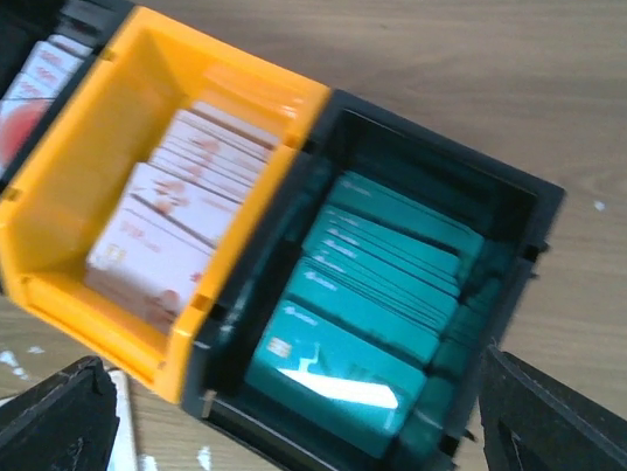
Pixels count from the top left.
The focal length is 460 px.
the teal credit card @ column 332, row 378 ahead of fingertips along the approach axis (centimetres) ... 11.6
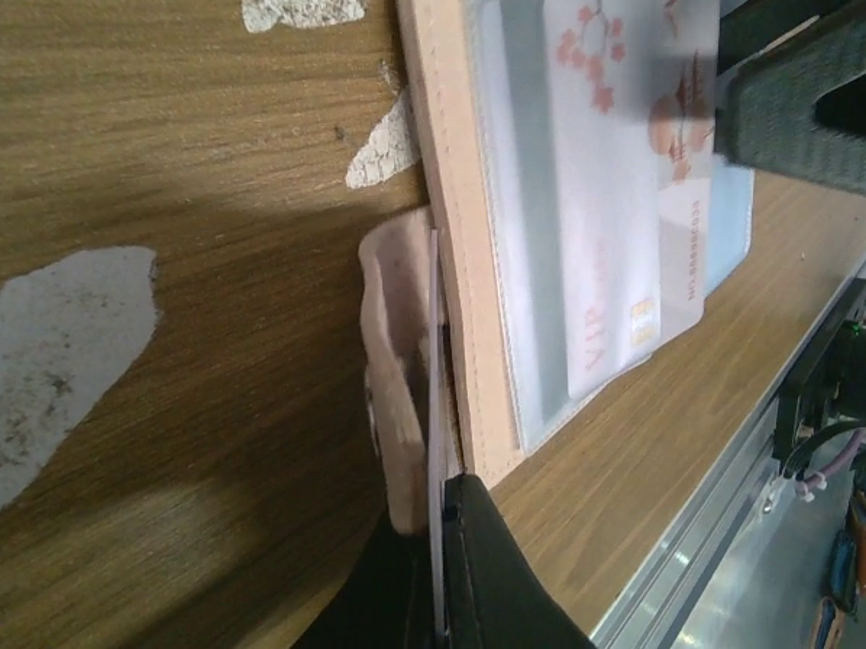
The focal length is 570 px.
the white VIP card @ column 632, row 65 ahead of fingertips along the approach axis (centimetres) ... 5.4
